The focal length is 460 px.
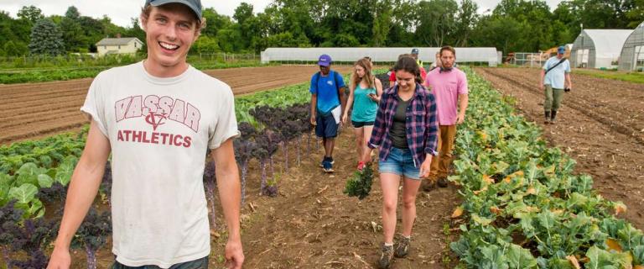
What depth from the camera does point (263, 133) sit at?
7.46 metres

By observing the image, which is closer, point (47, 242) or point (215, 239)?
point (47, 242)

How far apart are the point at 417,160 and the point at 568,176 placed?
8.95 feet

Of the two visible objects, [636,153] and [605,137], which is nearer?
[636,153]

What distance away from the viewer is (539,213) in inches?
153

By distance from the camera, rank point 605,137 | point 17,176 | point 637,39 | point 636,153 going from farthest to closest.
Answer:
point 637,39, point 605,137, point 636,153, point 17,176

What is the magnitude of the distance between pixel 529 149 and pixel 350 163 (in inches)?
121

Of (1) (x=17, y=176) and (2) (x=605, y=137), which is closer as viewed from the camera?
(1) (x=17, y=176)

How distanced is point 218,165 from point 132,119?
45 cm

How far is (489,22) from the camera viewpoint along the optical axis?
7831 cm

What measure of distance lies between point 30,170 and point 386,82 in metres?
12.9

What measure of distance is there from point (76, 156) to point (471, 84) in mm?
15020

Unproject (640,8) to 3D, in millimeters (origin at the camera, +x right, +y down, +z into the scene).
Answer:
(32404, -12765, 47156)

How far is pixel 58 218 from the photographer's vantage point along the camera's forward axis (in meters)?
3.60

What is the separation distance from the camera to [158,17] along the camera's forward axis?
1915 mm

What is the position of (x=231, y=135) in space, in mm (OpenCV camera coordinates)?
(-408, 6, 2074)

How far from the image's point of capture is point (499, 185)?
195 inches

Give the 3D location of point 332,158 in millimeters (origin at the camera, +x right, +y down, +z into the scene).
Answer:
(184, 420, 8141)

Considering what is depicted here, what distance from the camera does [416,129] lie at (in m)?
4.03

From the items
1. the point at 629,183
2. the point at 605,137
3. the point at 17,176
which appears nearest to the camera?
the point at 17,176

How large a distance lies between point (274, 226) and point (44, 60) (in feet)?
133

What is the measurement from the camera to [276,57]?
6031cm

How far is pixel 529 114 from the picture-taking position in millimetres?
13750
